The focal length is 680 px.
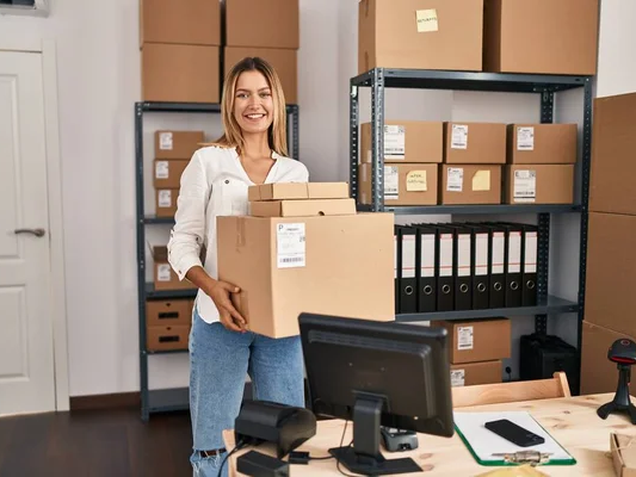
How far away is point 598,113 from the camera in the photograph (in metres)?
2.41

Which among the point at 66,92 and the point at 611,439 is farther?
the point at 66,92

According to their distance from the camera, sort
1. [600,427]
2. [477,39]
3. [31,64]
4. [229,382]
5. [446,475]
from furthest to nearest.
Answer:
[31,64], [477,39], [229,382], [600,427], [446,475]

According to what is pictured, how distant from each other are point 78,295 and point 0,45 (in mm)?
1403

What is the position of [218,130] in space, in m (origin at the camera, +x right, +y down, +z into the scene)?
(-0.56, -0.61, 3.83)

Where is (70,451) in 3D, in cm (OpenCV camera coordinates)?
(-118, 102, 322)

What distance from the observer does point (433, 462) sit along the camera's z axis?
4.36 feet

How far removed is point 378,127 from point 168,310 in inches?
65.4

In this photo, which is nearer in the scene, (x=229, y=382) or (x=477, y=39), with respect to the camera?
(x=229, y=382)

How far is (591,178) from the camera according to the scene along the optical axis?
2.46 m

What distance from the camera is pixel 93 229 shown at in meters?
3.79

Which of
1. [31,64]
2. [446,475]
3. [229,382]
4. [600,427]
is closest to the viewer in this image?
[446,475]

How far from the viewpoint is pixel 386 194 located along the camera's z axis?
262cm

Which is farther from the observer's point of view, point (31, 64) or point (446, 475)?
point (31, 64)

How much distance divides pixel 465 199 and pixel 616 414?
1264 millimetres

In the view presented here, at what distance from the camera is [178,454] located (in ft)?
10.4

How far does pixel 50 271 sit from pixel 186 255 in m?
2.18

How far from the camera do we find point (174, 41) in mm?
3352

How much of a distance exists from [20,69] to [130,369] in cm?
177

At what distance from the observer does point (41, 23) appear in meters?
3.60

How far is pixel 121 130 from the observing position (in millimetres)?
3752

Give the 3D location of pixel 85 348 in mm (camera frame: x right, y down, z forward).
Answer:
(-1326, 629, 3834)

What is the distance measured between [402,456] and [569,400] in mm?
581
